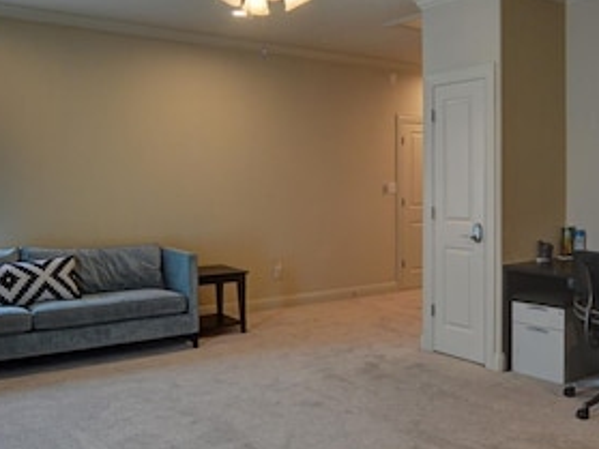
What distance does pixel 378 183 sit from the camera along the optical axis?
764 centimetres

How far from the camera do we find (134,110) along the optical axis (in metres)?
6.11

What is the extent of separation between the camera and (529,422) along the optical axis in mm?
3720

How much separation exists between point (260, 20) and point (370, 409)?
3.53 metres

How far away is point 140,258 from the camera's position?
582 centimetres

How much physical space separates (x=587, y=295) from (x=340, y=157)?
12.6 ft

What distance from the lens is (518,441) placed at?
346 cm

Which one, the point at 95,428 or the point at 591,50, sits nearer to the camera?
the point at 95,428

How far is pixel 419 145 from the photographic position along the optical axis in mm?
7983

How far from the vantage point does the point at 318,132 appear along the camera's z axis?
7.15 metres

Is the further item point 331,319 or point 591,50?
point 331,319

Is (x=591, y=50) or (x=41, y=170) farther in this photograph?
(x=41, y=170)

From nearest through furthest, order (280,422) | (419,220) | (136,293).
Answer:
(280,422) → (136,293) → (419,220)

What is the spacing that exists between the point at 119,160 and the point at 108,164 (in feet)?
0.33

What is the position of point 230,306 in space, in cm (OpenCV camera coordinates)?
(-64, 75, 671)

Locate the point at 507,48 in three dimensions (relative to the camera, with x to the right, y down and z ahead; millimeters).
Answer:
(1458, -1230, 4515)

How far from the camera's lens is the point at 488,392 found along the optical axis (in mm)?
4247

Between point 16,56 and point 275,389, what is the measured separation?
344 cm

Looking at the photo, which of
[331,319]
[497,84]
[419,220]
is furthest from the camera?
[419,220]

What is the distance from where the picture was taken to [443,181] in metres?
5.05

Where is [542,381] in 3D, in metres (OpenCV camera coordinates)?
(1.57, 1.00, 4.42)

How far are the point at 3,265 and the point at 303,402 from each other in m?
2.56

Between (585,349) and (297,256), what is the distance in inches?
129
